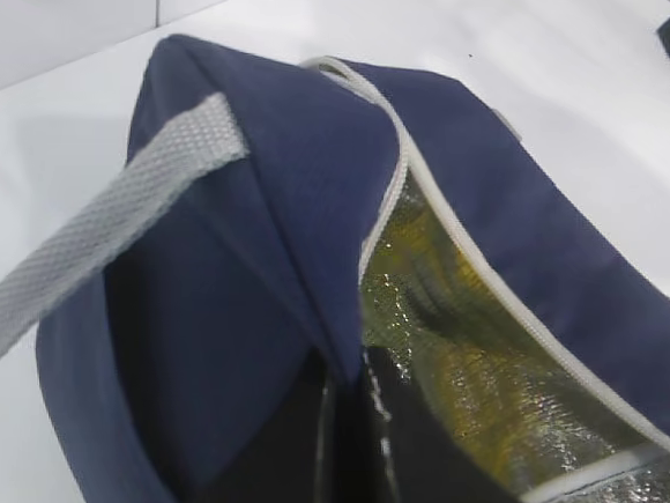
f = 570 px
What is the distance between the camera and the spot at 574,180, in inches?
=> 19.7 in
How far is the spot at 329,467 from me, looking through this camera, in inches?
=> 3.0 in
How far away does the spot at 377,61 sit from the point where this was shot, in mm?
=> 505 mm
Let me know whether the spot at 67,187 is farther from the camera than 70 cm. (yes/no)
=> no
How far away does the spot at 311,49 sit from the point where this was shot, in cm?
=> 48.8 cm
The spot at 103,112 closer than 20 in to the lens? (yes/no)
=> yes
